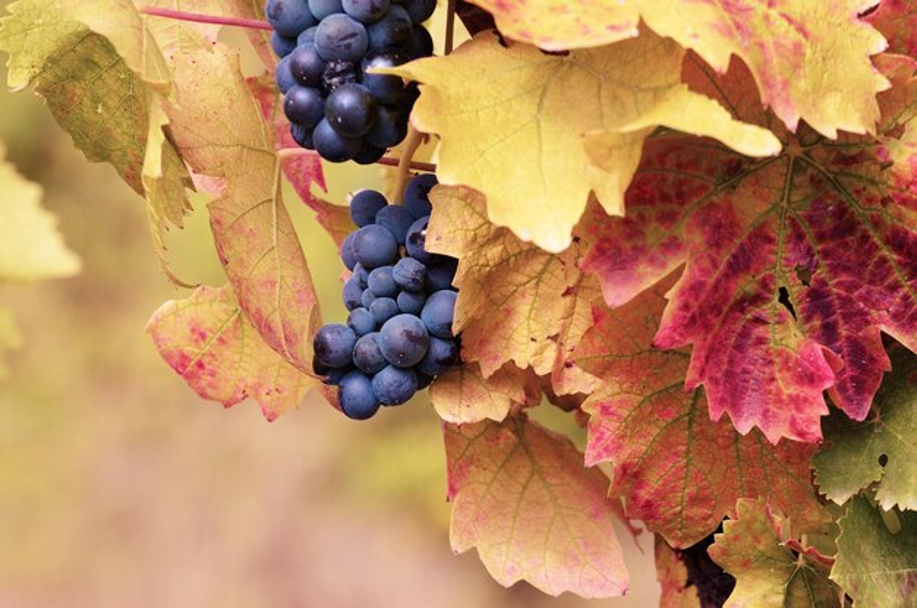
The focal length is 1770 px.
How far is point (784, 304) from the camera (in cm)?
48.7
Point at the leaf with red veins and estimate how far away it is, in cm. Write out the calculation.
Pixel: (676, 435)
Opposite edges: (585, 336), (807, 526)
Size in pixels = sqrt((807 - 585)^2 + (526 - 336)^2) = 292 px
Actual size ≈ 8.5 cm
Depth = focal length * actual size / size in pixels = 1770 * 8.5 / 292 = 51.5 cm
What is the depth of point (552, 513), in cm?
56.4
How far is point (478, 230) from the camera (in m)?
0.498
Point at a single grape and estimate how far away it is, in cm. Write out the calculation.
Pixel: (384, 81)
Opposite edges: (384, 50), (385, 103)
Size in pixels = sqrt((385 - 384)^2 + (103 - 50)^2) = 53 px
Actual size ≈ 1.5 cm
Depth = focal length * actual size / size in pixels = 1770 * 1.5 / 53 = 50.1 cm
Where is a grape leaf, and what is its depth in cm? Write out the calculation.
Pixel: (550, 123)
Opposite edges: (421, 129), (772, 135)
Size in pixels = sqrt((772 - 421)^2 + (135 - 129)^2) = 351 px
Actual size ≈ 9.2 cm
Depth = focal length * actual size / size in pixels = 1770 * 9.2 / 351 = 46.4 cm
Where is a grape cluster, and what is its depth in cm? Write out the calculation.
Pixel: (390, 306)
Opposite edges: (372, 415), (416, 178)
Size in pixels = sqrt((416 - 372)^2 + (415 - 178)^2) = 241 px
Actual size ≈ 7.1 cm
Depth = focal length * actual size / size in pixels = 1770 * 7.1 / 241 = 52.1 cm
